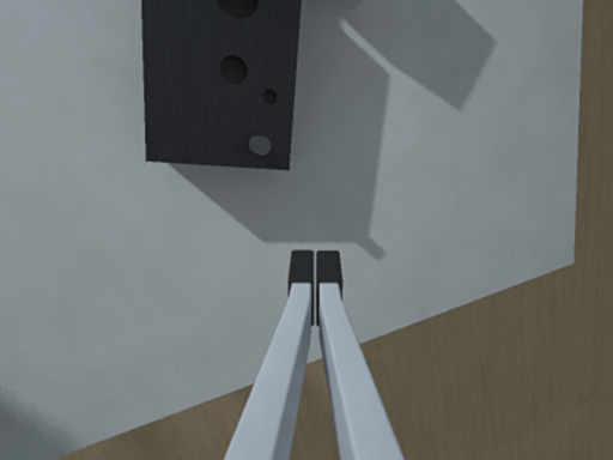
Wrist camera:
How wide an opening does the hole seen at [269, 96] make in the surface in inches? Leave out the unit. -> 0.3
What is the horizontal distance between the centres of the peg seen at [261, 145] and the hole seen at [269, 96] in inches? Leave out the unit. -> 1.0
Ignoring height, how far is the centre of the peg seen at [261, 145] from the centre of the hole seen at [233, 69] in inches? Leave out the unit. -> 1.5
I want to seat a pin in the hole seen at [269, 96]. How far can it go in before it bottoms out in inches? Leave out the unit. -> 0.3
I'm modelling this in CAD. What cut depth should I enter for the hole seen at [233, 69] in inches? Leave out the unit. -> 0.4
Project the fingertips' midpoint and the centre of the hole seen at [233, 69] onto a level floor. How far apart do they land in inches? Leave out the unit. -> 3.5
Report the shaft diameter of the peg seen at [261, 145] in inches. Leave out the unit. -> 0.4
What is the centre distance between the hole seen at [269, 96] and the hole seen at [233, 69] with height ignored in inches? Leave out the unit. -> 0.9
